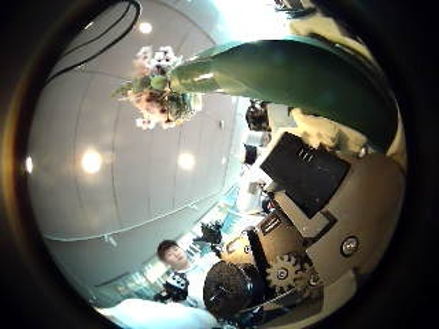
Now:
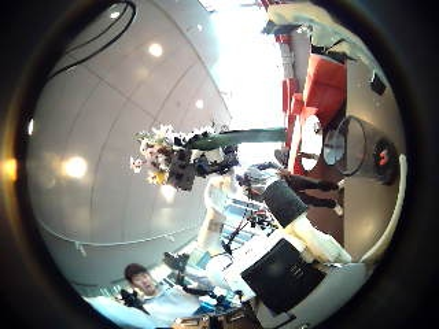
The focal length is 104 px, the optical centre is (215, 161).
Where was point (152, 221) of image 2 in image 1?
[175, 192]
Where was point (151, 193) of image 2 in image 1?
[171, 167]
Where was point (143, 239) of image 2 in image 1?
[168, 212]
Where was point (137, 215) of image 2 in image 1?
[161, 190]
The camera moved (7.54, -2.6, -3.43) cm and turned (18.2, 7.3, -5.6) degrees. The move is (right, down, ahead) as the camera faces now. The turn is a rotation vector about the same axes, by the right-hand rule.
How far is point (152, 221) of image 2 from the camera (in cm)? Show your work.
Match in image 1: (175, 192)
Lens distortion: too large to triangulate
Depth ≈ 164.9 cm
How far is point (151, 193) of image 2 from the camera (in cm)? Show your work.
Match in image 1: (171, 167)
Lens distortion: too large to triangulate
Depth ≈ 165.0 cm
